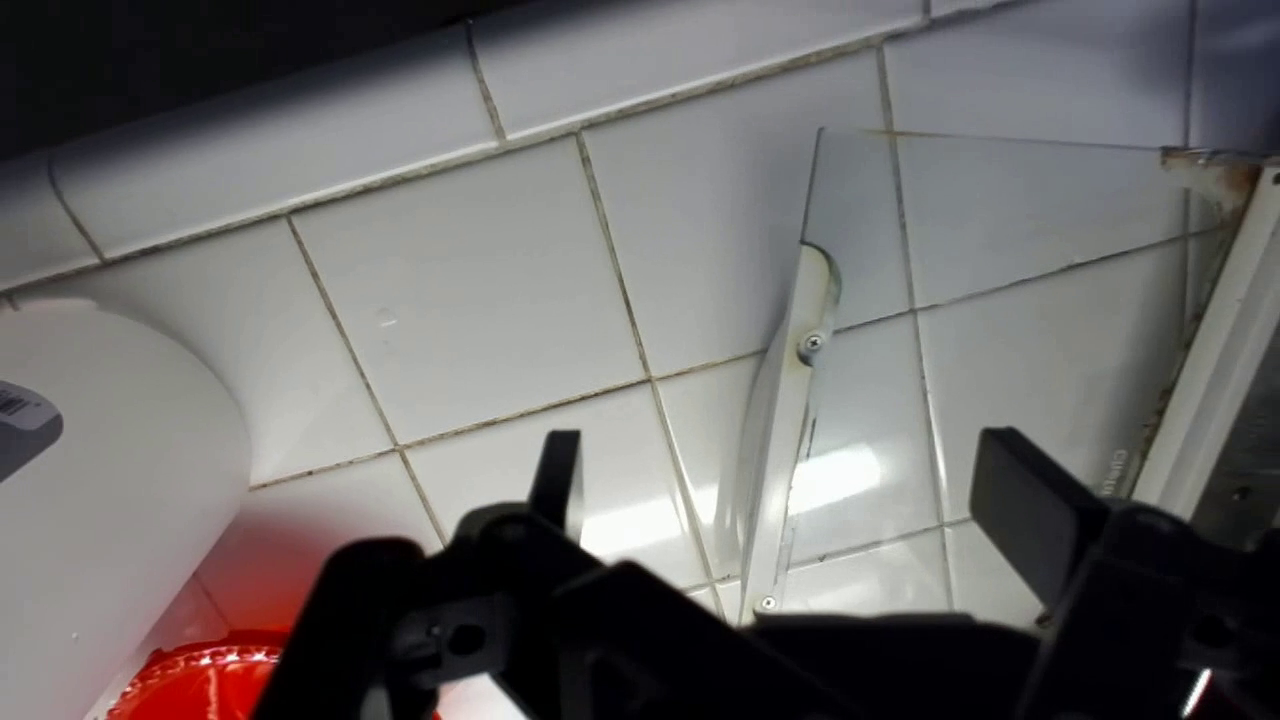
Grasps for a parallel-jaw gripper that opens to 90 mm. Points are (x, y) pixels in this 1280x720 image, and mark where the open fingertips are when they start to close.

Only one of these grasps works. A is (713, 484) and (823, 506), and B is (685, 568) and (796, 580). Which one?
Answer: A

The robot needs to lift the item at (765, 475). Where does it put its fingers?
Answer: [[735, 445], [825, 449]]

